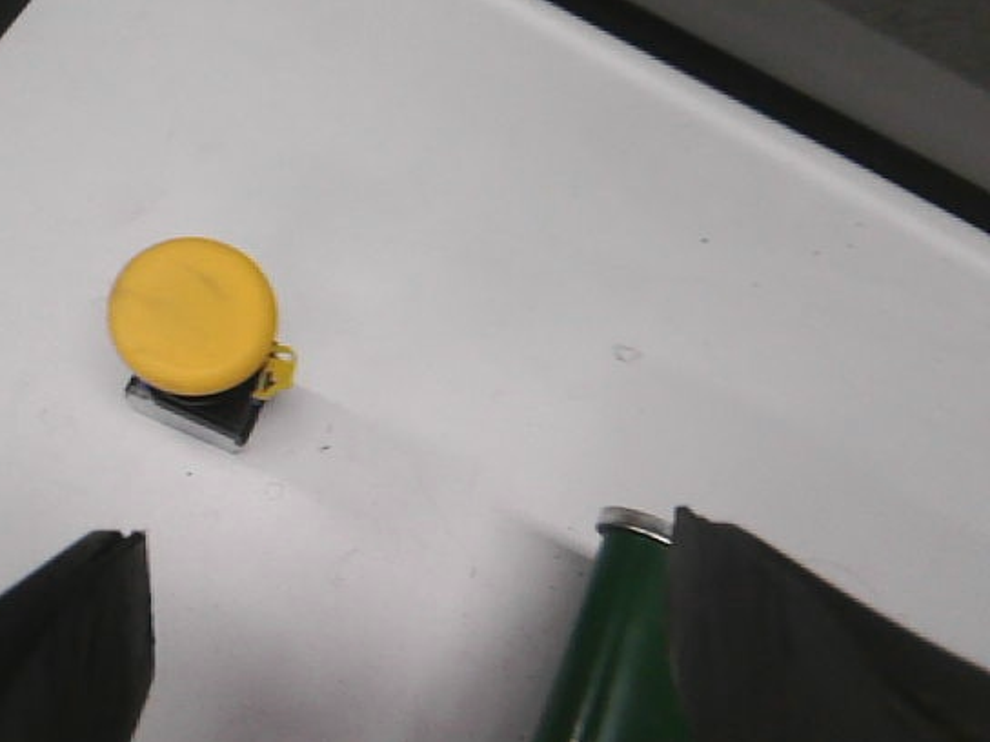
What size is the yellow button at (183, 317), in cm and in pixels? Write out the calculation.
True span: about 3.6 cm
Edge pixels: (110, 317), (275, 317)
Apparent span = 275 - 110 = 165 px
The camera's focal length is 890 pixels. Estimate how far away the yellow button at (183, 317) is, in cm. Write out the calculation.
Depth = focal length * true span / apparent span = 890 * 3.6 / 165 = 19.4 cm
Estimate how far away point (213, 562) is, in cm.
25.9
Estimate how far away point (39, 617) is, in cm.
8.6
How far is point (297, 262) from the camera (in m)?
0.290
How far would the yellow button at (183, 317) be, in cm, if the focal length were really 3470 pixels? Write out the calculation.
Depth = focal length * true span / apparent span = 3470 * 3.6 / 165 = 75.7 cm
